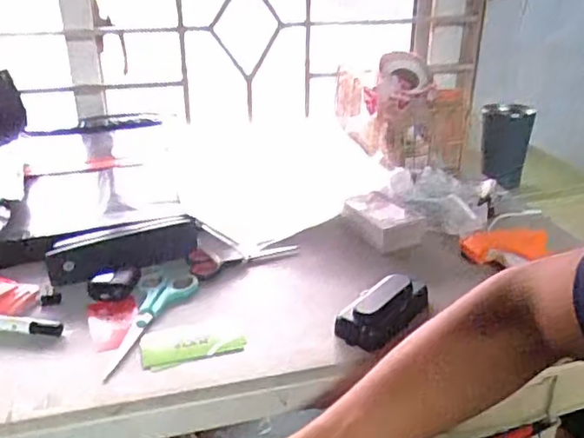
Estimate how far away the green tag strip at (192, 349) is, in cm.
54.2
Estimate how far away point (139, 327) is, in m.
0.570
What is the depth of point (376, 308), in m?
0.556
